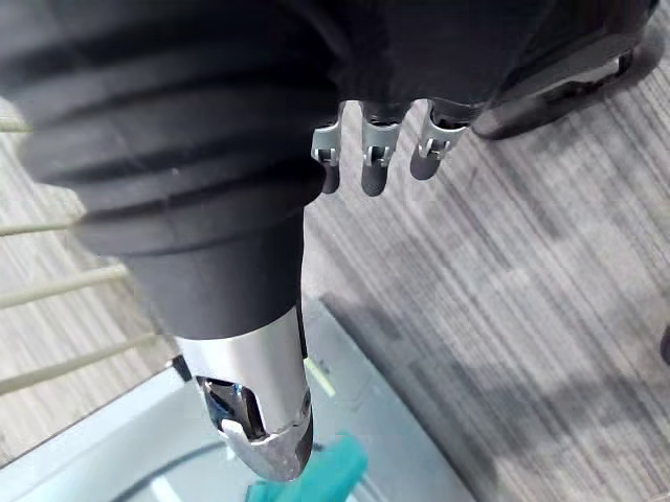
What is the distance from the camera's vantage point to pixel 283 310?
2.66 inches

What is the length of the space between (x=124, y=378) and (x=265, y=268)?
37.48 inches

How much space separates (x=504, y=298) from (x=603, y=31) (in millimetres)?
434

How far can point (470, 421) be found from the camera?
54.0 centimetres

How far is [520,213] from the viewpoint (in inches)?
16.70

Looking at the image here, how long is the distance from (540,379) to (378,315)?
0.256m

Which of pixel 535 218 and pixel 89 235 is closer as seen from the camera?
pixel 89 235

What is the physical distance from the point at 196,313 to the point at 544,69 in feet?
0.387

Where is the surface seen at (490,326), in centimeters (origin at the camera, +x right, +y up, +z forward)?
(24.8, -9.9, 48.1)

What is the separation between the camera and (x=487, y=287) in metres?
0.468

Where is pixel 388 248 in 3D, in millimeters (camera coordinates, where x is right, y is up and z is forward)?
(101, 22, 516)

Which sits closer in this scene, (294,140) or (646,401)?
(294,140)

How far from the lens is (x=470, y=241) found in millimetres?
461

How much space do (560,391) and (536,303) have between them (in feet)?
0.465

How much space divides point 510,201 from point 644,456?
0.415 m

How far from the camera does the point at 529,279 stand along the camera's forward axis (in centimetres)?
44.2

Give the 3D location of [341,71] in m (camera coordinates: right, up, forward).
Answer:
(0.003, 0.039, 0.066)

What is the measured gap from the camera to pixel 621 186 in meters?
0.370

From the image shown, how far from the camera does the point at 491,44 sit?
0.231ft

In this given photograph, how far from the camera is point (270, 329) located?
67 mm
